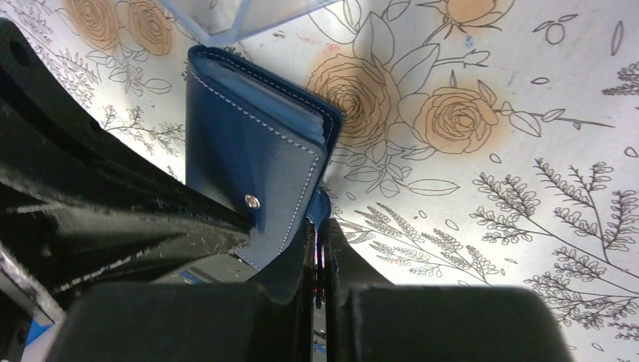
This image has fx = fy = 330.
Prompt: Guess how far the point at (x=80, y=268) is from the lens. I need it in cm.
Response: roughly 12.3 centimeters

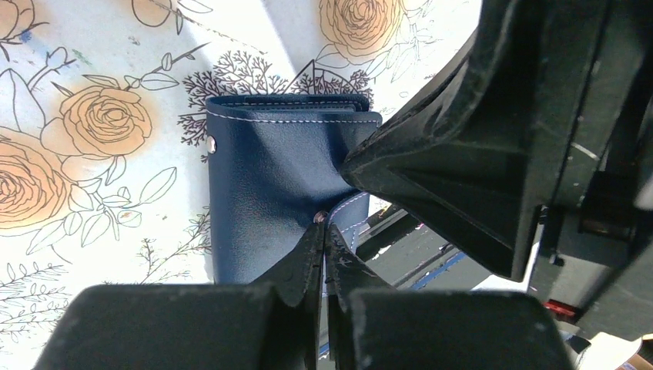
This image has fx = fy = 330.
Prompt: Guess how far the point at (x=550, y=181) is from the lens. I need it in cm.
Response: roughly 6.0 centimeters

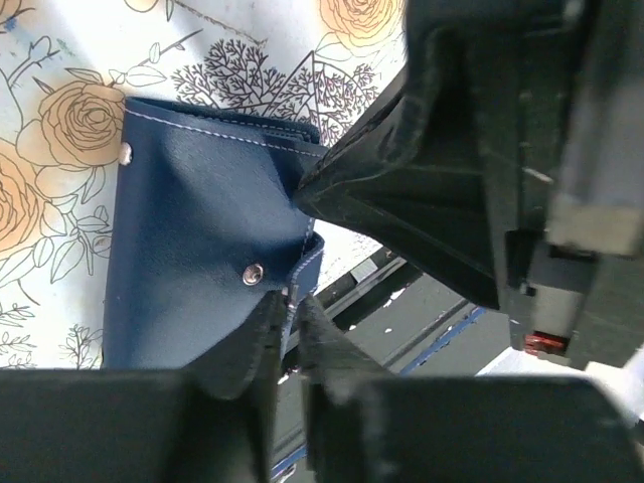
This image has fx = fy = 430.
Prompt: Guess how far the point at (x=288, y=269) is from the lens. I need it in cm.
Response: roughly 17.3 centimeters

